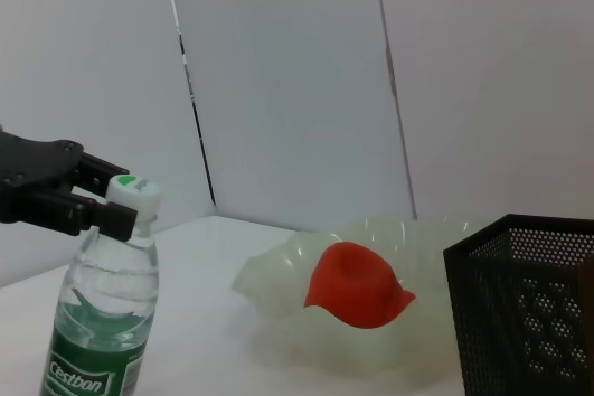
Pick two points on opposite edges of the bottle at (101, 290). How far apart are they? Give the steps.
Physical size ≈ 5.7 cm
Edges: (63, 283), (156, 301)
Apparent size = sqrt((156 - 63)^2 + (301 - 283)^2) = 95 px
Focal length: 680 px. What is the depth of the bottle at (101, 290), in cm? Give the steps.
Distance from the camera = focal length * physical size / apparent size = 680 * 5.7 / 95 = 40.8 cm
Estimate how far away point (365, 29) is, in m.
0.664
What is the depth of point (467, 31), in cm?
57.2
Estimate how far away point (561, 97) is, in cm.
51.9
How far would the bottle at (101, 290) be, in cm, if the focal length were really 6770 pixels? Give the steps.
Distance from the camera = focal length * physical size / apparent size = 6770 * 5.7 / 95 = 406.2 cm
